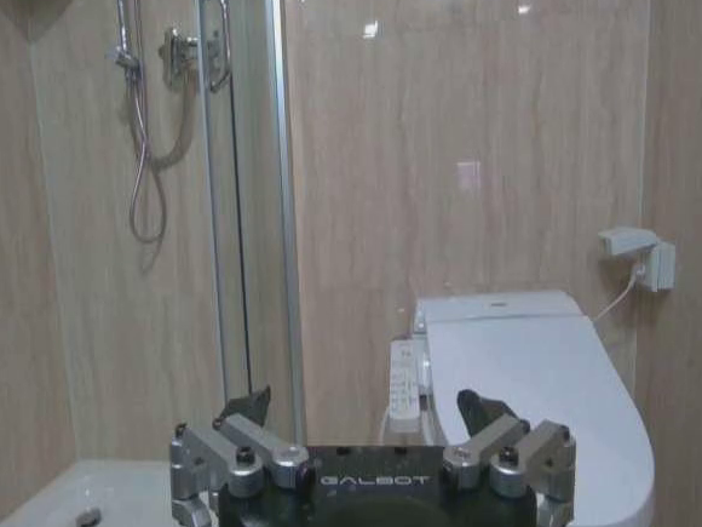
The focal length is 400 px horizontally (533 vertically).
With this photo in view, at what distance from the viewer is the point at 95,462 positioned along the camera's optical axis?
1.381 meters

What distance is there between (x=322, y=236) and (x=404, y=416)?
608mm

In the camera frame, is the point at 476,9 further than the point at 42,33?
No

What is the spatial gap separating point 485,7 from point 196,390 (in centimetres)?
130.6

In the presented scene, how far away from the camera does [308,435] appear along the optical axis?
131.2 cm

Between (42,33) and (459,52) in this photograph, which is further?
(42,33)

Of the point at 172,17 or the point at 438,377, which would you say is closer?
the point at 438,377

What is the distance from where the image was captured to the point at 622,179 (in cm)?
118.4

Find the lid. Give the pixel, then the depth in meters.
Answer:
(546,377), 0.790 meters

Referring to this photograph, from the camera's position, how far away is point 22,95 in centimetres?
128.4

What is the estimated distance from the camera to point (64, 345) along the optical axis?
136.6cm

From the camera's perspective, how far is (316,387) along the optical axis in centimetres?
131.0

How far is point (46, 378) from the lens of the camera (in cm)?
132.6

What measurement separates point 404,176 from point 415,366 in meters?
0.492

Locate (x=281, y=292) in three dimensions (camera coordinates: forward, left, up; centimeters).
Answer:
(129.1, 23.2, -7.3)

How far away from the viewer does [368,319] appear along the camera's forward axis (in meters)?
1.283

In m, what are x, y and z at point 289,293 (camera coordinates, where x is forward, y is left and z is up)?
(1.287, 0.203, -0.076)

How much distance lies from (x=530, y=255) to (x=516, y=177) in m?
0.186
